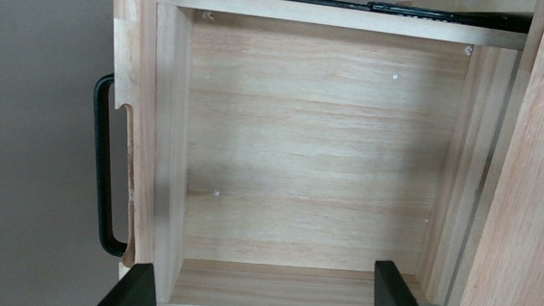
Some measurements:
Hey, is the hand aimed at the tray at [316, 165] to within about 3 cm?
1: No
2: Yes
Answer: 1: No
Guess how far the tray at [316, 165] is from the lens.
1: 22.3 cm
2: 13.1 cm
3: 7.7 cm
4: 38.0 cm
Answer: 4: 38.0 cm
